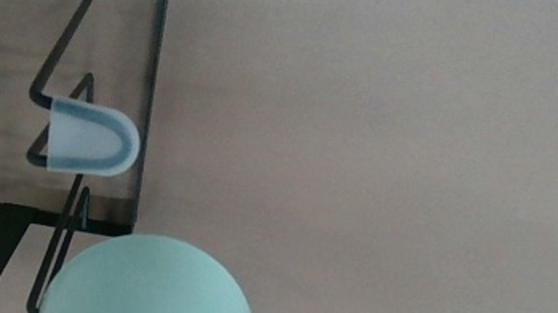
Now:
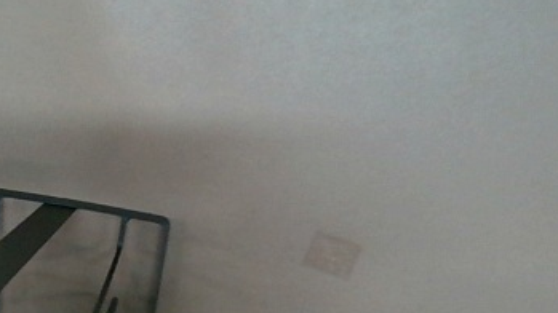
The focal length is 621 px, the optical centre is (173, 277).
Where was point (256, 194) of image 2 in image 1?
out of view
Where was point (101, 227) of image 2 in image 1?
out of view
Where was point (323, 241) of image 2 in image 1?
out of view
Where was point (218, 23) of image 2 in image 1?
out of view
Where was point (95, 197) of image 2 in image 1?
out of view
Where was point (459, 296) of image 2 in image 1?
out of view
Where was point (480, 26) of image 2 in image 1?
out of view
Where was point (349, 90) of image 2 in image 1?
out of view
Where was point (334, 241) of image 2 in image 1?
out of view
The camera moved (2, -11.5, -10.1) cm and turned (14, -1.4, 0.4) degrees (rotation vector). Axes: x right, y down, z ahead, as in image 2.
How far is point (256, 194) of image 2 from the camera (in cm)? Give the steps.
In image 1: out of view, so can't triangulate
Depth by eye ≈ 36.5 cm
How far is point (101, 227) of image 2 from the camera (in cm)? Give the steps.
In image 1: out of view, so can't triangulate
Depth by eye ≈ 37.9 cm
